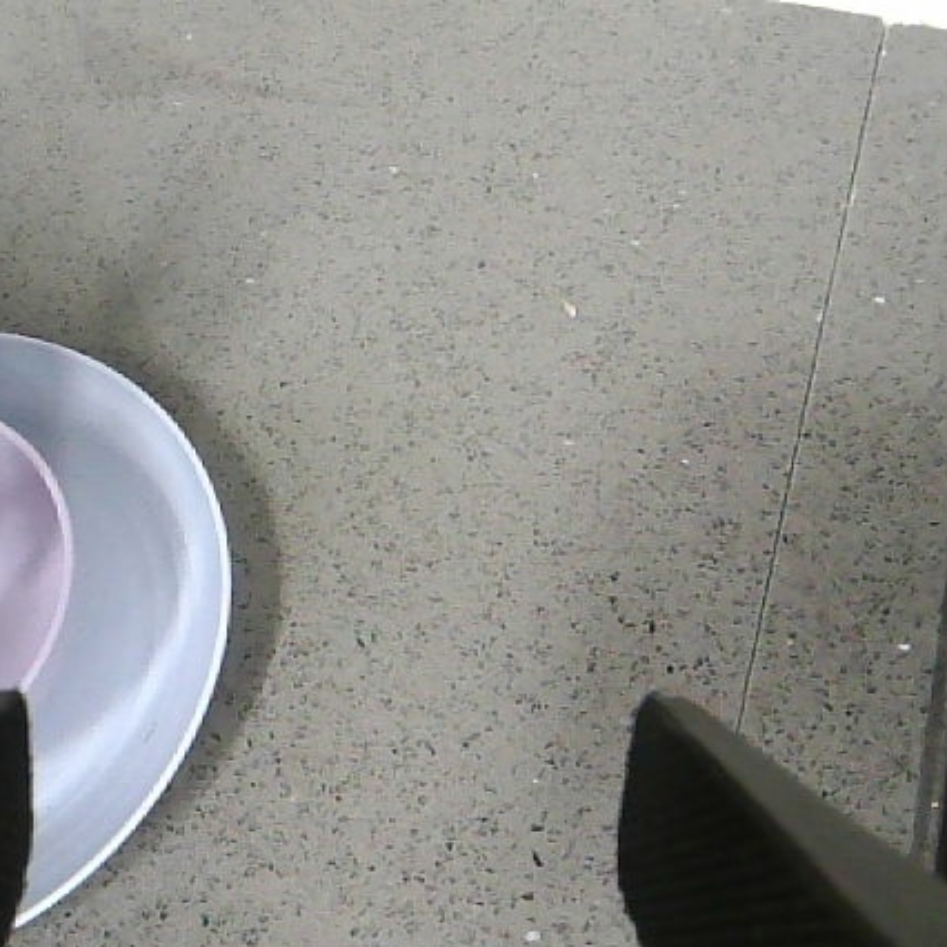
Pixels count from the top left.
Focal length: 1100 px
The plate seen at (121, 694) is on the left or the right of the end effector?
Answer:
Left
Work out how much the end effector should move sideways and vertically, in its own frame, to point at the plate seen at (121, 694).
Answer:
Left by 6.7 cm and down by 11.6 cm
